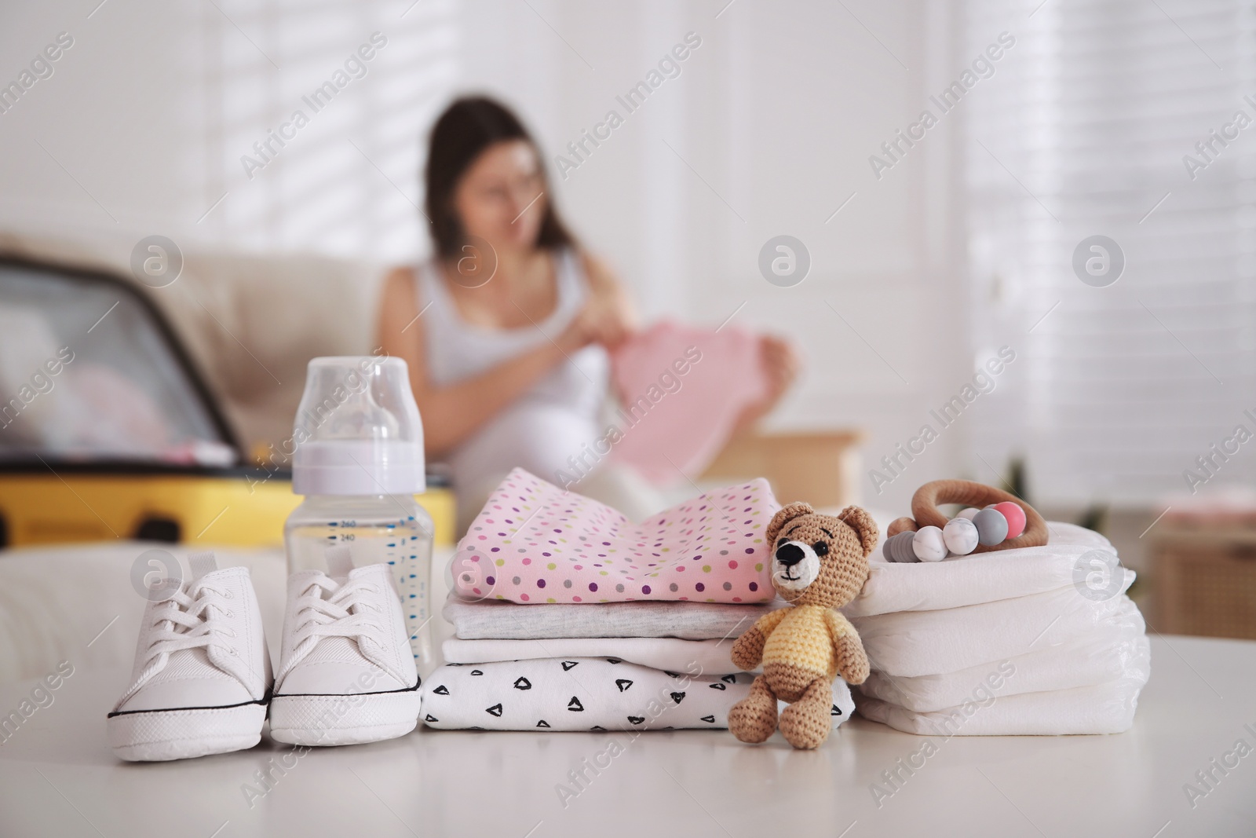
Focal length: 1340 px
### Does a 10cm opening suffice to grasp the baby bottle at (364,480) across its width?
Yes.

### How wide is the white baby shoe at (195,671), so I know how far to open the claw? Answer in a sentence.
Side to side, the width of the white baby shoe at (195,671) is about 6.2cm.

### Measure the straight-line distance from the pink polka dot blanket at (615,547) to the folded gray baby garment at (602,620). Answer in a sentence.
Going straight from the pink polka dot blanket at (615,547) to the folded gray baby garment at (602,620) covers 5.3cm.

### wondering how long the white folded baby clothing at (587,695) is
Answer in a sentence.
At full length, the white folded baby clothing at (587,695) measures close to 20.3cm.

